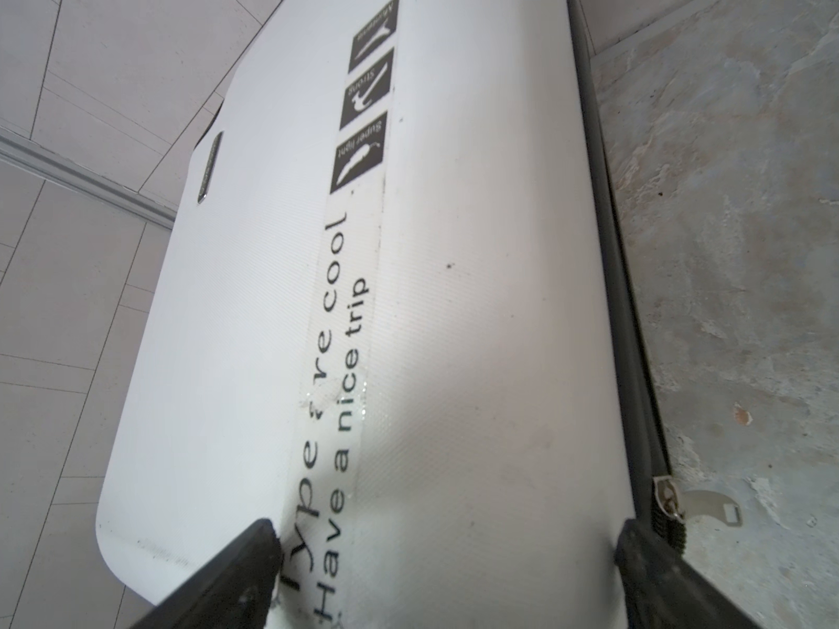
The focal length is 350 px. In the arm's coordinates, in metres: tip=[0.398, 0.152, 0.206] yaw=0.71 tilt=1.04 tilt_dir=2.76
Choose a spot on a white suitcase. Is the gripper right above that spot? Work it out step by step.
White suitcase: at (471, 326)
Spot straight below the gripper: (433, 540)
Gap right in the image: about 0.024 m
Gap up in the image: about 0.045 m
Image right, in the arm's axes = (cos(yaw), sin(yaw)) = (cos(0.71), sin(0.71)) = (0.758, 0.652)
Image up, in the arm's axes = (-sin(yaw), cos(yaw)) = (-0.652, 0.758)
Move = gap right * image right + gap up * image up = 0.024 * (0.758, 0.652) + 0.045 * (-0.652, 0.758) = (-0.011, 0.050) m
New position = tip + move = (0.398, 0.152) + (-0.011, 0.050) = (0.387, 0.202) m
Distance to move = sqrt((-0.011)^2 + 0.050^2) = 0.051 m
Lined up (within 0.02 m)? 0.051 >= 0.02, so no
